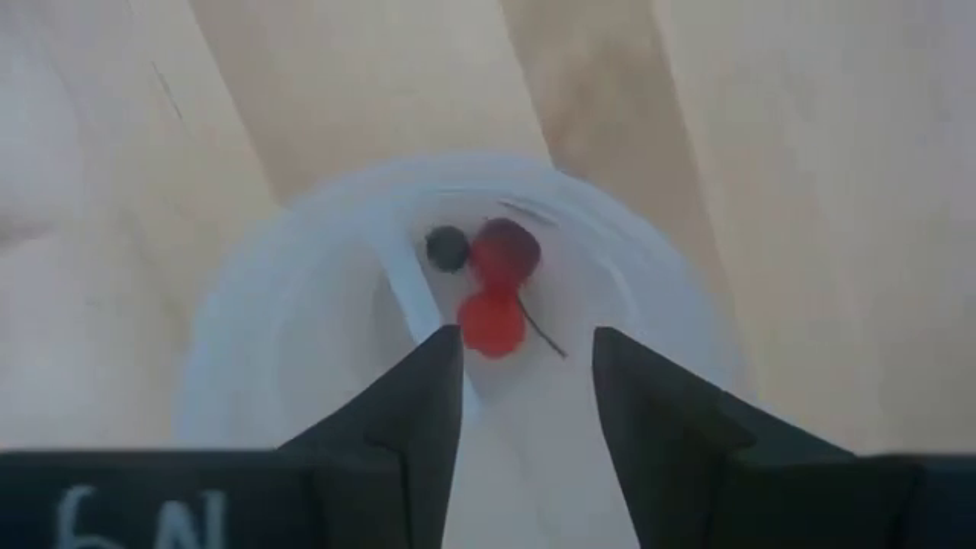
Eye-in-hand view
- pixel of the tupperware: (275, 319)
